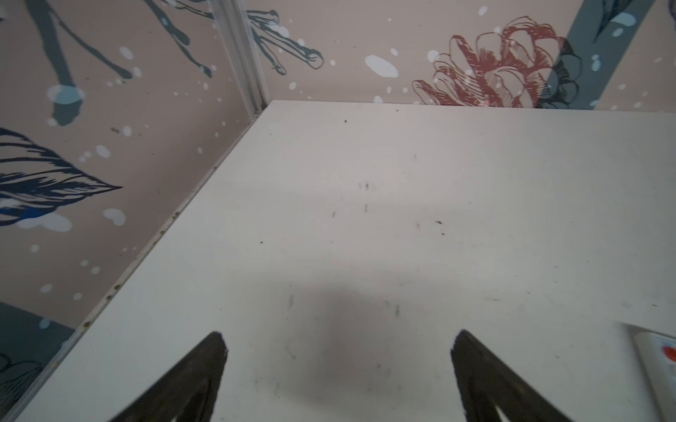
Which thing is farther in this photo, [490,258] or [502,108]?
[502,108]

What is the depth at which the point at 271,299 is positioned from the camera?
229mm

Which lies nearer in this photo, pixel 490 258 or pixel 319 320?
pixel 319 320

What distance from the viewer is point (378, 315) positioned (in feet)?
0.69

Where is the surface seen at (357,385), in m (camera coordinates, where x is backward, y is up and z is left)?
(-0.181, -0.128, -0.016)

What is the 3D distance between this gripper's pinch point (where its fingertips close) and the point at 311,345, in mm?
124

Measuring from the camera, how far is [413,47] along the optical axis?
41.6 cm

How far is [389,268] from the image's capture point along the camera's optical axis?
0.785ft

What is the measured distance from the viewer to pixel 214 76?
1.417 ft

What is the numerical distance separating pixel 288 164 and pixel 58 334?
12.33 inches

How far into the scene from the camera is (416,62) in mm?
429

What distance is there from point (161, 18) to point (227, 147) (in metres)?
0.20

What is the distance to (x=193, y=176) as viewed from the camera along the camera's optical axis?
1.347 feet

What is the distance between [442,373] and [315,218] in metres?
0.18

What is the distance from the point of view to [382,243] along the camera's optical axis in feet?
0.85

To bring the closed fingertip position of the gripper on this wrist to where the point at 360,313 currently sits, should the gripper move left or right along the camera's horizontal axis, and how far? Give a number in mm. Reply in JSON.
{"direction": "right", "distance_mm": 23}

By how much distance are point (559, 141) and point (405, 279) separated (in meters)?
0.31

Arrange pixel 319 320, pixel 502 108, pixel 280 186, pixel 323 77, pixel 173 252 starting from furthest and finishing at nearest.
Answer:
pixel 323 77 > pixel 502 108 > pixel 280 186 > pixel 173 252 > pixel 319 320

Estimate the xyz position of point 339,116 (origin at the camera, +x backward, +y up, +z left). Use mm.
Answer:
(-435, 153, -5)

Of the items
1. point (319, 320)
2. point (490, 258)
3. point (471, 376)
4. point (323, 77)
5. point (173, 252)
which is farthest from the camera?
point (323, 77)

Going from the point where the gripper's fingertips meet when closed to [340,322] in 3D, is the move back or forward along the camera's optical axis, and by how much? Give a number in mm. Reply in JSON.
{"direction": "forward", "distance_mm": 117}

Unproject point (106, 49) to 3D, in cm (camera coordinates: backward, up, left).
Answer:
(-27.6, 17.0, 26.8)

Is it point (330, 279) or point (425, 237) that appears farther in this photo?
point (425, 237)

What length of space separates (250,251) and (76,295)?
0.670ft

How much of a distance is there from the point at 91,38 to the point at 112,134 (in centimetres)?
9.5

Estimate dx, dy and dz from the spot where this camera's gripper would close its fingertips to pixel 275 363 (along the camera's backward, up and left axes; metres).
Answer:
(-0.101, -0.070, 0.049)

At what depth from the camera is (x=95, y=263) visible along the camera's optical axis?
0.933 feet
